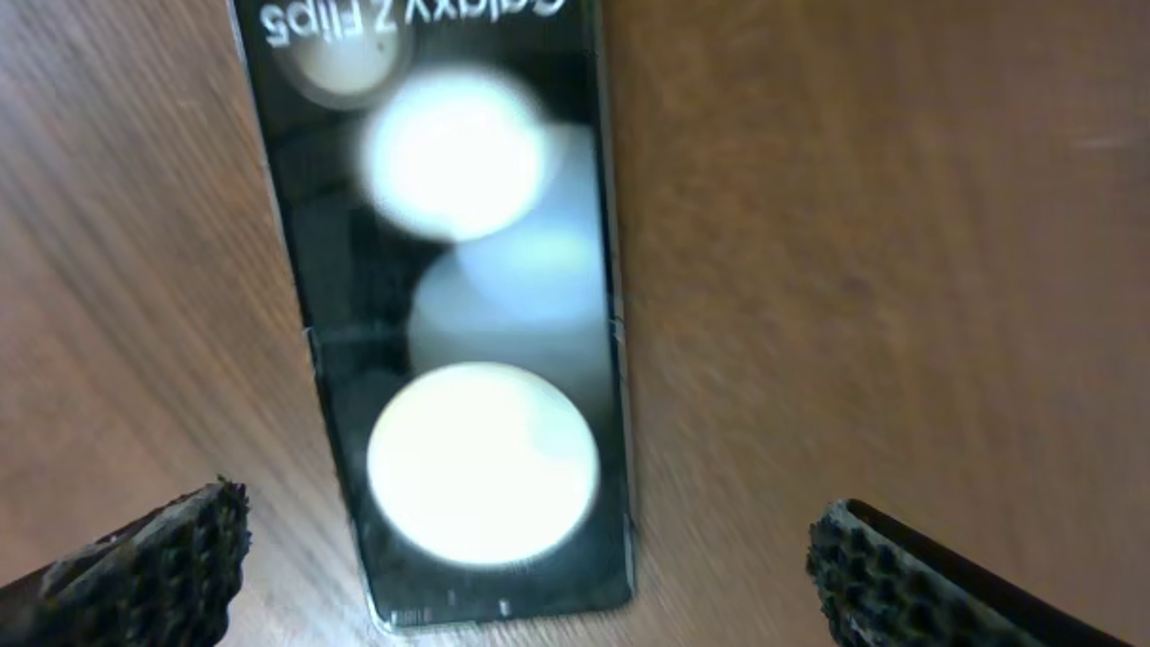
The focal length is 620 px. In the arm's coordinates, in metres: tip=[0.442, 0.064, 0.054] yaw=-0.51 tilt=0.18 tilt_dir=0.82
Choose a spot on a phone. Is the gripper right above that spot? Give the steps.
Phone: at (424, 71)
Where the gripper would land: (529, 390)
Error right in the image ≈ -0.022 m
Error up in the image ≈ 0.070 m
Image right, in the arm's axes = (cos(yaw), sin(yaw)) = (cos(-0.51), sin(-0.51)) = (0.873, -0.488)
Image up, in the arm's axes = (-sin(yaw), cos(yaw)) = (0.488, 0.873)
Move = error right × image right + error up × image up = -0.022 × (0.873, -0.488) + 0.070 × (0.488, 0.873) = (0.015, 0.072) m
Goal = tip + move = (0.442, 0.064) + (0.015, 0.072) = (0.457, 0.136) m
Distance to move = √(0.015² + 0.072²) = 0.074 m
Lined up (within 0.02 m)? 0.074 ≥ 0.02, so no
